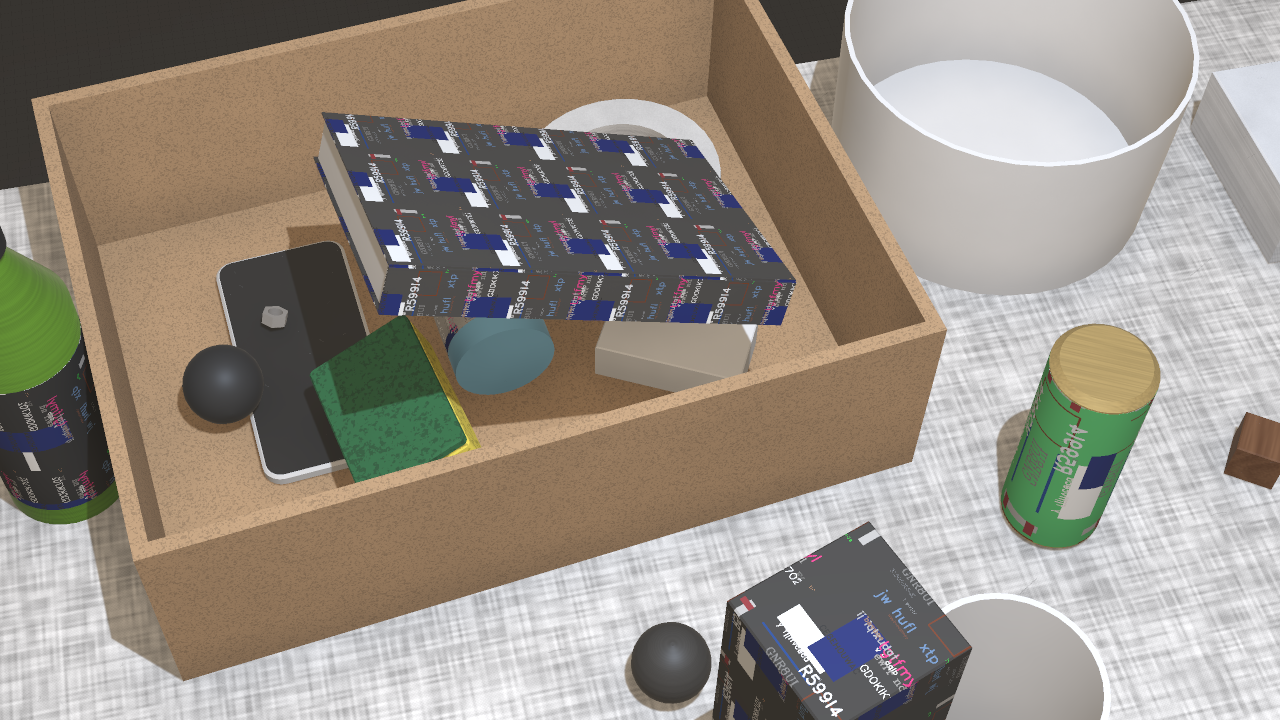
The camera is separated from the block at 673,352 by 39 inches.
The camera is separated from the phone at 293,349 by 39 inches.
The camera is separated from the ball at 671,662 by 34 inches.
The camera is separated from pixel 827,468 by 37 inches.
